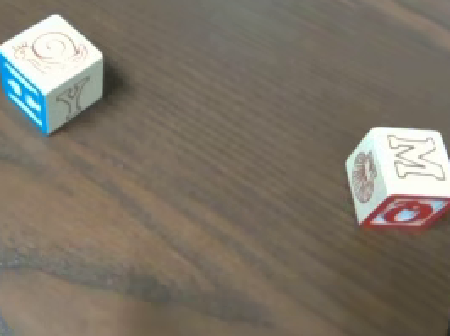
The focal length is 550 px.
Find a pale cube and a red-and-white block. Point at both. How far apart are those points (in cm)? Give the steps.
Pale cube: at (48, 59), depth ~ 21.0 cm
Red-and-white block: at (405, 189), depth ~ 20.1 cm
Offset across the image ~ 14.2 cm
Depth offset = 21.0 - 20.1 = 0.9 cm
Total distance = sqrt(offset across the image**2 + depth offset**2) = sqrt(14.2**2 + 0.9**2) = 14.2 cm
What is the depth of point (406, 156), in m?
0.210
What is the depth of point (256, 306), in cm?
20.0
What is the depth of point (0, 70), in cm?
21.8
